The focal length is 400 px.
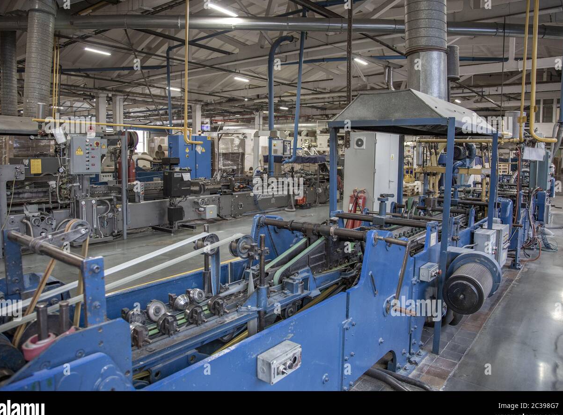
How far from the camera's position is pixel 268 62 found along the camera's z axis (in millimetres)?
9117

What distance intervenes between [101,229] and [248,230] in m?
2.67

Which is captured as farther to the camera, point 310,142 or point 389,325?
point 310,142

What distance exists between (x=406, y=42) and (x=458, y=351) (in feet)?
9.21

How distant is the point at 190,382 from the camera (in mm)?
1516

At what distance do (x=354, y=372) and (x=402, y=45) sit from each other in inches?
356

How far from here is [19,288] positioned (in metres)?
1.88

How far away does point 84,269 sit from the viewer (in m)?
1.32

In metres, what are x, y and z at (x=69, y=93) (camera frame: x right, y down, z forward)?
(-7.81, -4.20, 14.68)

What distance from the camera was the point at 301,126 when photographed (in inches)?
613

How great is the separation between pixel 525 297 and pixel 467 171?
1.65m

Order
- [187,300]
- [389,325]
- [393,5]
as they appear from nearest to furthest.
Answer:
[187,300], [389,325], [393,5]

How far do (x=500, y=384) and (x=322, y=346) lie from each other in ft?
5.27

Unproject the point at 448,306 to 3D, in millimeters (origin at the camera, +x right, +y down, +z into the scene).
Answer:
(1388, 823, 3352)

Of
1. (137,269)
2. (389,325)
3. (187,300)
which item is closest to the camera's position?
(187,300)

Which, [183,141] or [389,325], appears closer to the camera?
[389,325]

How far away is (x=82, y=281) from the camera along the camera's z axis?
137 centimetres

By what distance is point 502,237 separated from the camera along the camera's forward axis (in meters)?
4.36

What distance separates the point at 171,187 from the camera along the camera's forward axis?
295 inches

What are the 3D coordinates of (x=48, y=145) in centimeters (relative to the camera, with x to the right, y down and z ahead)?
(-436, -116, 747)

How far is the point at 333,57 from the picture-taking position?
394 inches

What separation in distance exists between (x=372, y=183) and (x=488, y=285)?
15.7 feet
